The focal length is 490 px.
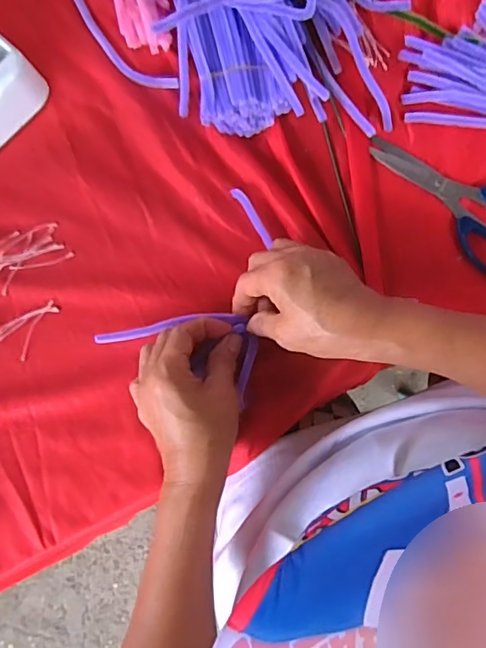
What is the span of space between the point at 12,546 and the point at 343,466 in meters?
0.282

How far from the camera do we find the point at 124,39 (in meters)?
0.429

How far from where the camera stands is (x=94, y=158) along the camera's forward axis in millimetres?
446

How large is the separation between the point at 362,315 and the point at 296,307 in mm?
43

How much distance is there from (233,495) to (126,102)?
35.4cm

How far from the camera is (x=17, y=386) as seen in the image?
431mm

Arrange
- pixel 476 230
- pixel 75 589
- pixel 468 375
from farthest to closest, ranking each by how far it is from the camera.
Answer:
1. pixel 75 589
2. pixel 476 230
3. pixel 468 375

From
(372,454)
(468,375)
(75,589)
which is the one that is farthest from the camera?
(75,589)

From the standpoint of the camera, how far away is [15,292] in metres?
0.445

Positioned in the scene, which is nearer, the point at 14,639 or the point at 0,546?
the point at 0,546

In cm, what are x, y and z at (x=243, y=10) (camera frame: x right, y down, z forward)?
(0.2, -24.3, 39.0)

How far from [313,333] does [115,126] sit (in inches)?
10.67

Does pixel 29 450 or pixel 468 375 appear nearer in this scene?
pixel 468 375

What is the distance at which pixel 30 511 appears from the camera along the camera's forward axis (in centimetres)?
41.7

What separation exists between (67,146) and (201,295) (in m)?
0.178

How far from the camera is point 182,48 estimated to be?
1.336 ft

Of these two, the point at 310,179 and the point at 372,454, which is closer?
the point at 372,454

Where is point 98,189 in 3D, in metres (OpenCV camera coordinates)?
(-0.124, -0.117, 0.444)

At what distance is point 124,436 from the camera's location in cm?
41.1

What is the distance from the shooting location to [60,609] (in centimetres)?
97.1

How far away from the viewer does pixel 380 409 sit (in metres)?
0.394

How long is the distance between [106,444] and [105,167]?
0.239m

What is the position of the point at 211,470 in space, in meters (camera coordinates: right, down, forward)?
(-0.020, 0.101, 0.334)
